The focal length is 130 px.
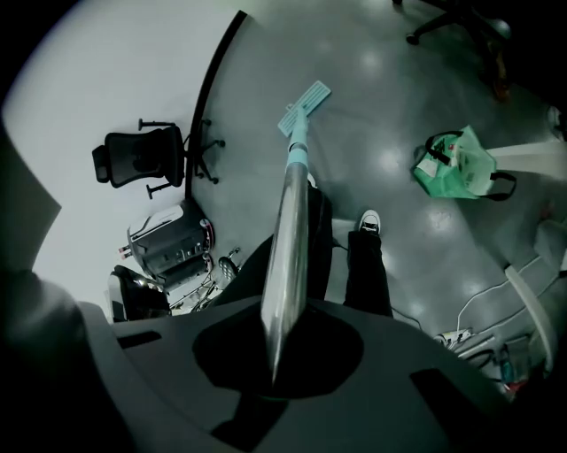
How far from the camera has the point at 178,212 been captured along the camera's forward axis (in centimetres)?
156.2

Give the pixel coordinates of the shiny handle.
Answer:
[289, 230]

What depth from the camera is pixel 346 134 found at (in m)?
0.558

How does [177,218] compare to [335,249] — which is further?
[177,218]

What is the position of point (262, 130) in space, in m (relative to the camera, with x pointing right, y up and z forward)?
(-0.144, 0.664, 0.810)

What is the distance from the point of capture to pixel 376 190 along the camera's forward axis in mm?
576

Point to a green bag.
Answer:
[452, 166]

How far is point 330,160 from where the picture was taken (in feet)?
2.143

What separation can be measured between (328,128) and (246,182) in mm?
729

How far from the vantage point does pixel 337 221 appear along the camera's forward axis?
744 mm

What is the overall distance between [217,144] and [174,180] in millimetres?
527

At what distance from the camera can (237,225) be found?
1.338 metres

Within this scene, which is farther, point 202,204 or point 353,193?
point 202,204

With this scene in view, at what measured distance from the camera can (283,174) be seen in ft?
2.775

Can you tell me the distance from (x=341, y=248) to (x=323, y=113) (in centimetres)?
77.5

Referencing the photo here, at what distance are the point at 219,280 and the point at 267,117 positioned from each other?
8.625ft

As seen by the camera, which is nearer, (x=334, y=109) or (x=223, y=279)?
(x=334, y=109)

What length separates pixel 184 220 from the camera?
5.111 feet

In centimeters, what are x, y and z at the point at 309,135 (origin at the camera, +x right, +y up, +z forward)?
(14.7, 50.9, 66.5)
